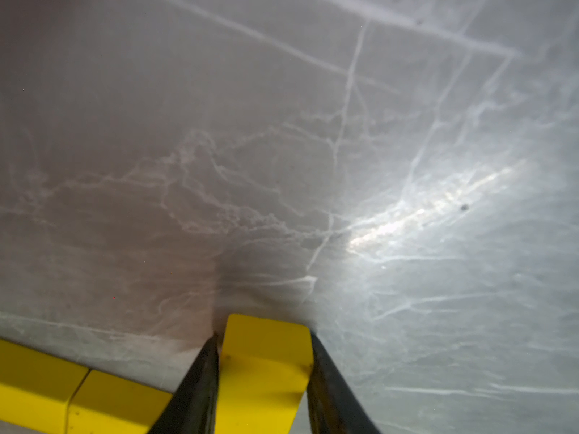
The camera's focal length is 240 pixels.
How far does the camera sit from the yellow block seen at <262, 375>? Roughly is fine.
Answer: 8 cm
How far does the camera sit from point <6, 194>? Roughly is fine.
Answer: 6 cm
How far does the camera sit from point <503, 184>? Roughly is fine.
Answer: 7 cm
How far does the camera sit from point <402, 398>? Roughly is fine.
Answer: 11 cm
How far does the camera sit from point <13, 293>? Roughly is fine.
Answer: 8 cm
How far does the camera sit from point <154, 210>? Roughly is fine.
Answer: 7 cm
